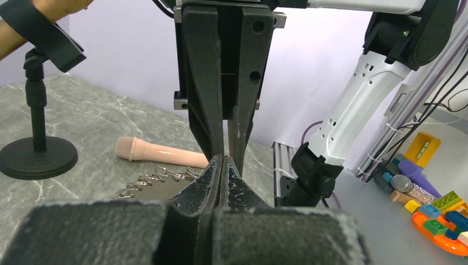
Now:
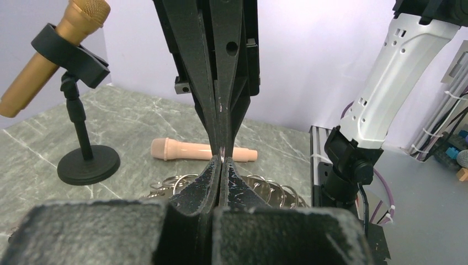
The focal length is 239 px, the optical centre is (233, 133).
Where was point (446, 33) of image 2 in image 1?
[402, 73]
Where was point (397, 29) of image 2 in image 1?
[366, 64]
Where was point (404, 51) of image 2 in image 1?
[371, 82]
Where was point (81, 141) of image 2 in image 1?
[34, 129]
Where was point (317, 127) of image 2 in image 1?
[279, 144]
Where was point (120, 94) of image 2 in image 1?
[79, 86]
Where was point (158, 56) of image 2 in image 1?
[129, 53]
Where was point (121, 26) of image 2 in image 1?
[92, 15]
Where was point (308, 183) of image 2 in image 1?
[271, 194]
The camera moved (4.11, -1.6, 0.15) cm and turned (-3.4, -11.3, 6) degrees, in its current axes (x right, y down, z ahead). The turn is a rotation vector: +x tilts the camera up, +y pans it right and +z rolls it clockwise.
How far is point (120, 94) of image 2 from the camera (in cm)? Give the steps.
Same point in image 1: (79, 86)
Lens distortion: small
With the camera's turn undone = (79, 86) rotated by (3.4, 11.3, -6) degrees = (133, 89)
Shift in x = 133 - 120 = 13 px
Pixels from centre = 133 - 233 = -100 px
Depth = (focal length · move right - pixels from centre · move ahead) / shift = (239 · 4.11 - (-100) · 0.15) / 13 = (982.29 - (-15)) / 13 = 997.29 / 13 = 76.7 cm
